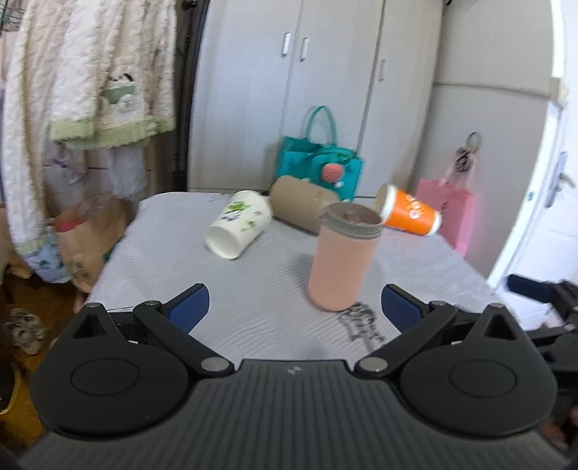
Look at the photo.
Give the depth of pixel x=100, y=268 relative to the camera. Estimated at 79.9cm.
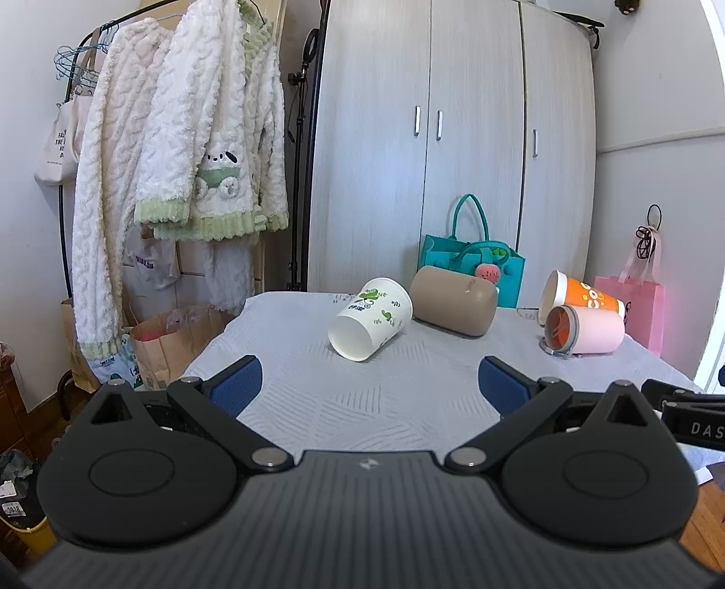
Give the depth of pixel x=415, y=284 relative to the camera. Estimated at 43.3cm.
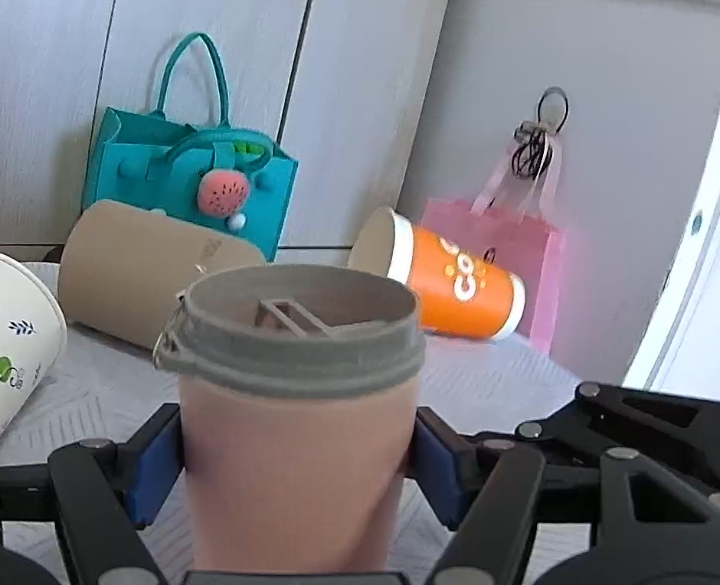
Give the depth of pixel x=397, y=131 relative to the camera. Estimated at 118.5cm.
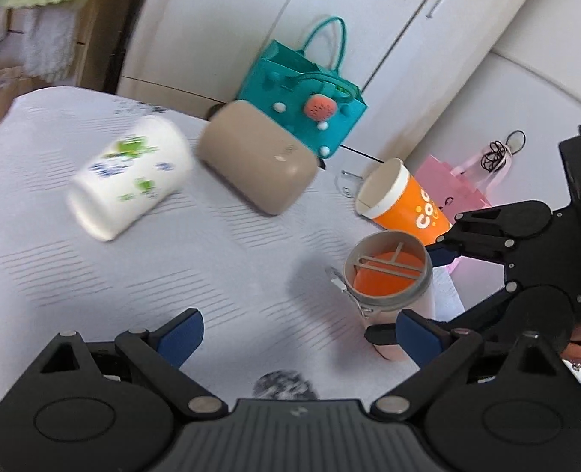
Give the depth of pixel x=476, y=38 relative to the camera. Estimated at 79.1cm.
